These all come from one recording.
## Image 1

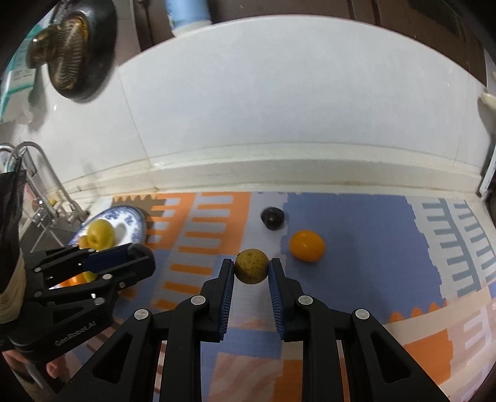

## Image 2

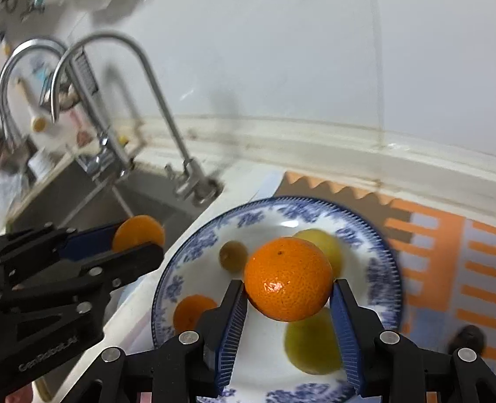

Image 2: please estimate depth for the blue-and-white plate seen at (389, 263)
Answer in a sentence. Seen from the camera, the blue-and-white plate seen at (389, 263) lies at a depth of 0.191 m.
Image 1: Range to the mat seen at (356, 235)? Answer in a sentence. The mat seen at (356, 235) appears at a camera distance of 0.196 m.
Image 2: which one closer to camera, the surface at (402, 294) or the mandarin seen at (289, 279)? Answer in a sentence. Measured from the camera, the closer of the surface at (402, 294) and the mandarin seen at (289, 279) is the mandarin seen at (289, 279).
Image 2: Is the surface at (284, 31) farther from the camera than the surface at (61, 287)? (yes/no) Yes
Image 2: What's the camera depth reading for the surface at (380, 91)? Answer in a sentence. The range from the camera to the surface at (380, 91) is 0.225 m.
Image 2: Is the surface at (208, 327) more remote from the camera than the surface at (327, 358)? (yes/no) No
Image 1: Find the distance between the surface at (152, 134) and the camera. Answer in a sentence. Seen from the camera, the surface at (152, 134) lies at a depth of 0.269 m.
